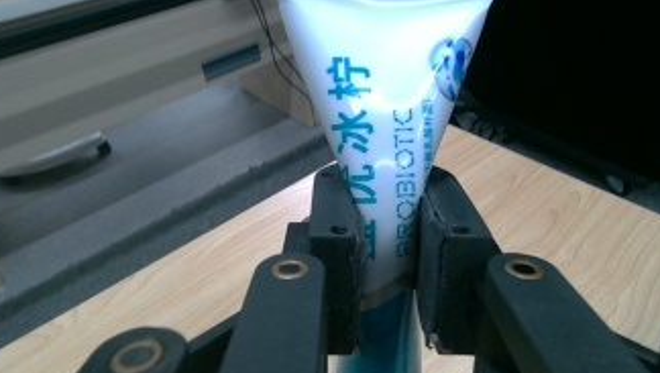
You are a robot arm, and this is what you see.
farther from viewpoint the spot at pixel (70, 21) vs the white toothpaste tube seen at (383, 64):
spot at pixel (70, 21)
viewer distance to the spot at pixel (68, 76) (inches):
47.2
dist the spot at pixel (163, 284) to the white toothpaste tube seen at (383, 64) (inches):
16.4
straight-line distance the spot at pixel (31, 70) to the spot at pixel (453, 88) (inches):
53.5
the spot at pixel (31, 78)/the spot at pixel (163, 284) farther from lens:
spot at pixel (31, 78)
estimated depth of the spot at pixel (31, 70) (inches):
45.0
